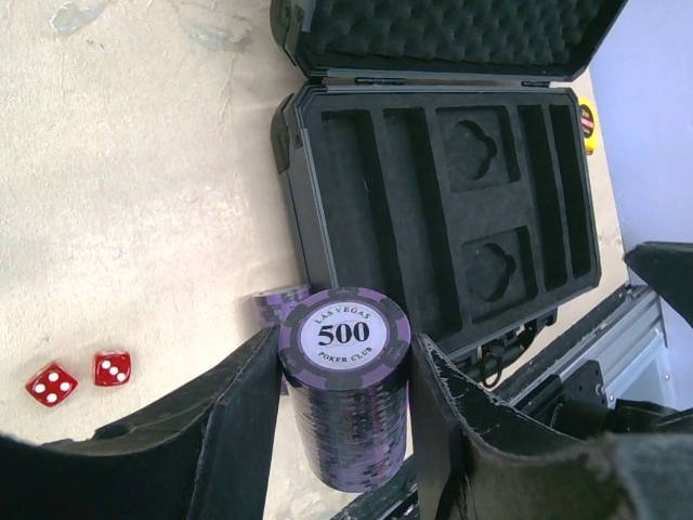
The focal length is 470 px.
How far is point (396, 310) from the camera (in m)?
0.145
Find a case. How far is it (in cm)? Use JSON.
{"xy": [429, 143], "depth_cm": 35.6}
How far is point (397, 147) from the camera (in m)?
0.361
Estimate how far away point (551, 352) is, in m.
0.540
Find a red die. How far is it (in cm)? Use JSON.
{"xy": [49, 387], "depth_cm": 23.9}
